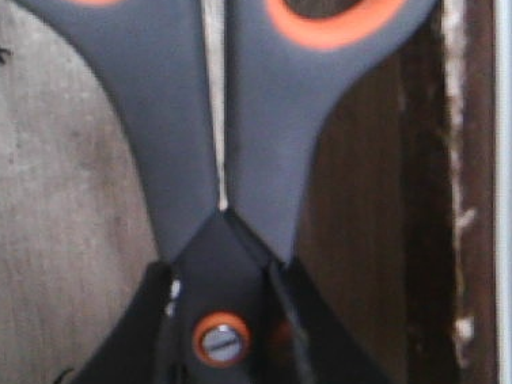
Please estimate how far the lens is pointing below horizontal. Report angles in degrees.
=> 61
